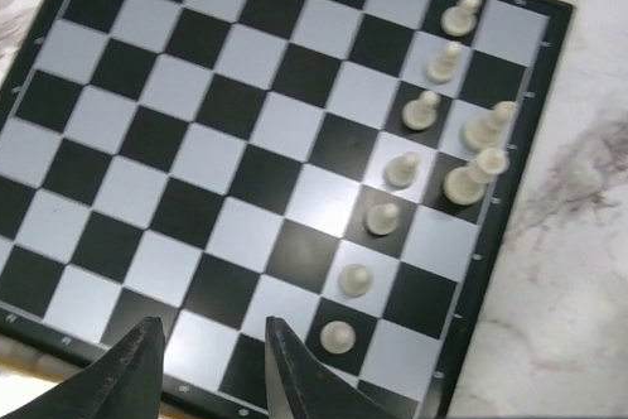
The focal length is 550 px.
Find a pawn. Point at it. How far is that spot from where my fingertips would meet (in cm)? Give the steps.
Where the fingertips would meet: at (213, 328), depth ≈ 14.9 cm
Pawn: at (421, 107), depth ≈ 28.2 cm
Ahead = object depth − fingertip depth = 28.2 − 14.9 = 13.3 cm
Right of the fingertips ≈ 10.1 cm
Down from the fingertips ≈ -9.7 cm
Distance = √(ahead² + right² + down²) = √(13.3² + 10.1² + (-9.7)²) = 19.3 cm
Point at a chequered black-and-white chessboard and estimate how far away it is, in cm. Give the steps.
Location: (169, 182)
Edges: (1, 89), (496, 248)
Apparent span = √((496 − 1)² + (248 − 89)²) = 520 px
True span ≈ 27.9 cm
Depth = focal length × true span ÷ apparent span = 550 × 27.9 ÷ 520 = 29.5 cm
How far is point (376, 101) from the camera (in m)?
0.293
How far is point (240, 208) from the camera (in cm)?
28.5
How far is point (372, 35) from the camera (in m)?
0.300
